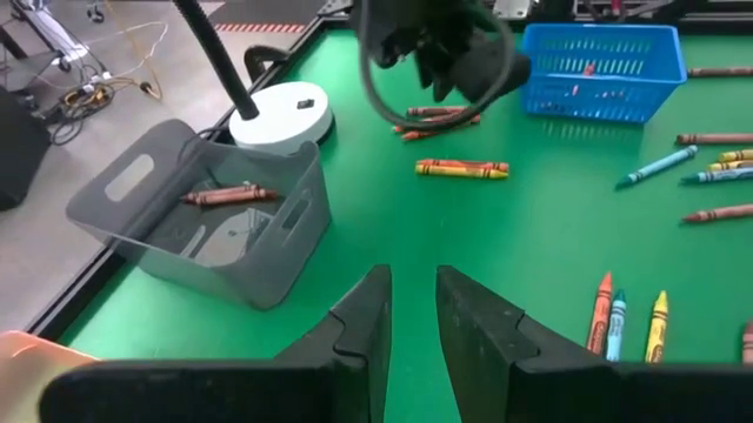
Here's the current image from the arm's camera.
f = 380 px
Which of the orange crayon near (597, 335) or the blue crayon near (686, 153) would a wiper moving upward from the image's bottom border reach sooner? the orange crayon
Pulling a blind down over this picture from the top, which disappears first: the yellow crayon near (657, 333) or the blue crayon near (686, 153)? the blue crayon
